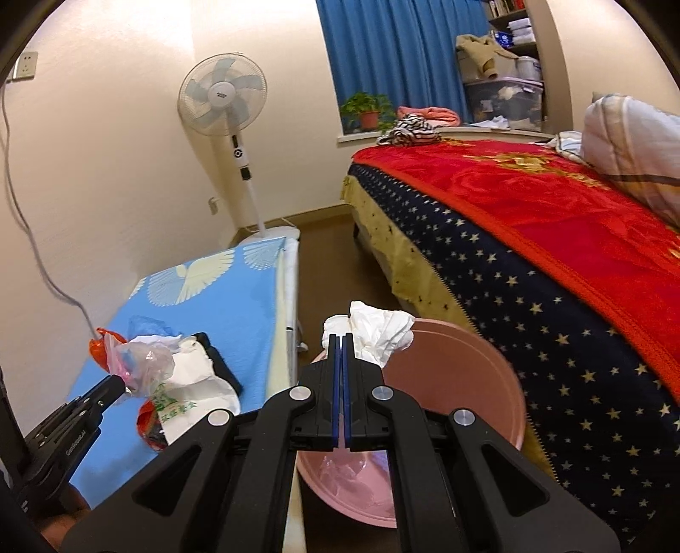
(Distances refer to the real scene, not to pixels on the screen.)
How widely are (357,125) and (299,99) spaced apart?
50.7cm

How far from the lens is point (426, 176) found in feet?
1.469

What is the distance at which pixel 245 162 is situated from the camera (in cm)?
119.6

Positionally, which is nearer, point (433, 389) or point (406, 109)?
point (433, 389)

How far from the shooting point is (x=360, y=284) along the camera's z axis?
1.053 metres

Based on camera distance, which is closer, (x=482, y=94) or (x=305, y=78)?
(x=305, y=78)

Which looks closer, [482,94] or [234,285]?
[234,285]

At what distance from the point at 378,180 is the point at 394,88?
176.5cm

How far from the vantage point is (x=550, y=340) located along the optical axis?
0.539ft

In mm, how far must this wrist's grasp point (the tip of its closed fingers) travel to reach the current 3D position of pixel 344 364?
27

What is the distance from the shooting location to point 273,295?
41.1 centimetres

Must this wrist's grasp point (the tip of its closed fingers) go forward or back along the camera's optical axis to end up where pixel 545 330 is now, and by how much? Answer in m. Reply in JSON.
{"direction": "forward", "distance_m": 0.042}

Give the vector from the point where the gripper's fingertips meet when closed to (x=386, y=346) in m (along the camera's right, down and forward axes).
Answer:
(0.025, 0.000, 0.011)

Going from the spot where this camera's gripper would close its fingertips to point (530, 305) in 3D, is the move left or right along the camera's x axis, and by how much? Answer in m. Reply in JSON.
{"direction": "right", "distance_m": 0.172}

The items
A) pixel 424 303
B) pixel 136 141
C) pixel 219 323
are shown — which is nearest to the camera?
pixel 219 323

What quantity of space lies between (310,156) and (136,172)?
40.82 inches

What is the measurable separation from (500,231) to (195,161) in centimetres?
133.9

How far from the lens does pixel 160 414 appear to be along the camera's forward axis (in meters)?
0.209

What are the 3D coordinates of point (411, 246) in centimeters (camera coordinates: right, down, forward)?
(13.2, -6.1, 46.7)

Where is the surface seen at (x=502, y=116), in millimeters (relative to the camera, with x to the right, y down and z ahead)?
(1317, -1321, 1498)

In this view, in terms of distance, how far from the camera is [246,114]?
3.389 ft

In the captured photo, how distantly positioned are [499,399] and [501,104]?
226.2 centimetres

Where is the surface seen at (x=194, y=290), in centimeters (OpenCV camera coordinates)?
(-31.2, 2.4, 50.0)

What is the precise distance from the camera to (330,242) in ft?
4.556

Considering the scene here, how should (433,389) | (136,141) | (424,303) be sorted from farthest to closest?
(136,141)
(424,303)
(433,389)

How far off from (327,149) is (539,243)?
1.463 meters

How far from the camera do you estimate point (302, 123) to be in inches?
51.84
